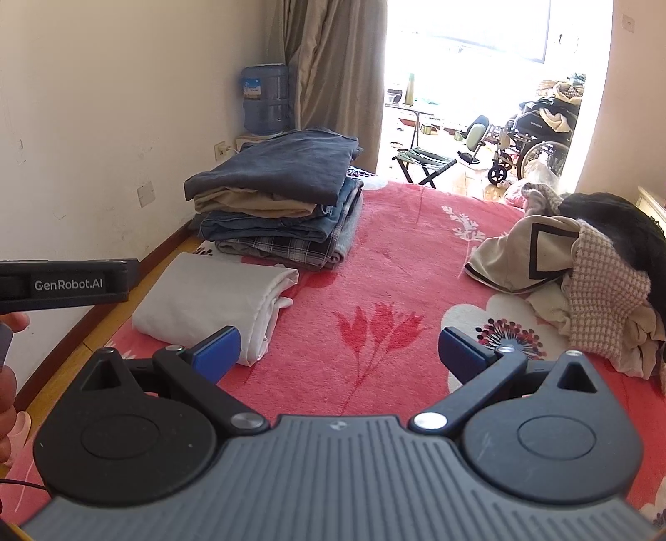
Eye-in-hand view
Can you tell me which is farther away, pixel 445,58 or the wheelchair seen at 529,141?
pixel 445,58
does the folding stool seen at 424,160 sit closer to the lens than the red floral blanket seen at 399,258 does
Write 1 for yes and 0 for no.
0
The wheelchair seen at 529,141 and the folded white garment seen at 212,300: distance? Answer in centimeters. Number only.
213.9
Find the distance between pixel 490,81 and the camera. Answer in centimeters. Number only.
242.6
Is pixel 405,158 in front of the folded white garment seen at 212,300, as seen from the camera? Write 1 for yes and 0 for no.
0
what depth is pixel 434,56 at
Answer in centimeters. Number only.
248.7
